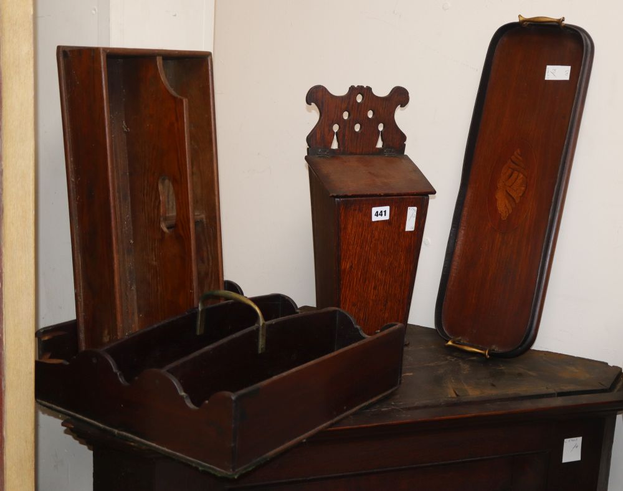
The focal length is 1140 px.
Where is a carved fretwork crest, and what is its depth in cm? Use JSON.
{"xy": [356, 121], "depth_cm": 165.4}
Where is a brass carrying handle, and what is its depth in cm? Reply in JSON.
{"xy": [235, 299], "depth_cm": 139.7}
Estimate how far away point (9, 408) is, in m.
1.19
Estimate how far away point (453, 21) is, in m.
1.76
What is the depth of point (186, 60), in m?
1.54
